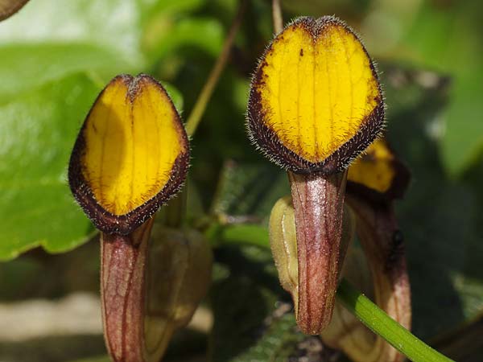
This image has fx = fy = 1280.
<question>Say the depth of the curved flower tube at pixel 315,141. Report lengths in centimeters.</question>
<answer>14.6 centimeters</answer>
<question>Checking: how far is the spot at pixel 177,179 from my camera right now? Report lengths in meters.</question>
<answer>0.149 meters</answer>
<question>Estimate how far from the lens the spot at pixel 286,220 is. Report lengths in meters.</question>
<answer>0.150 meters</answer>
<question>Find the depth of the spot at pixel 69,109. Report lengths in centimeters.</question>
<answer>18.9 centimeters</answer>
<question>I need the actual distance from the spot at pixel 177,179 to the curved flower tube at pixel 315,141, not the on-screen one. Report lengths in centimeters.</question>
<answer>1.7 centimeters</answer>
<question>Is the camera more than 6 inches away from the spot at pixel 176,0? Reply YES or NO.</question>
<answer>YES</answer>
